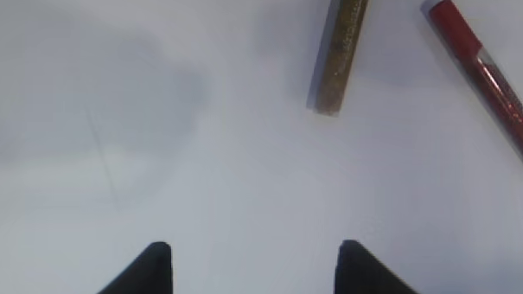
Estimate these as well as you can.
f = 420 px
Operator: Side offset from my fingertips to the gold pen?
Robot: Right: 47 mm
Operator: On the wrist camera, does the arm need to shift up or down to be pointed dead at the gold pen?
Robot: Up
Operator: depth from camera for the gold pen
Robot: ~220 mm
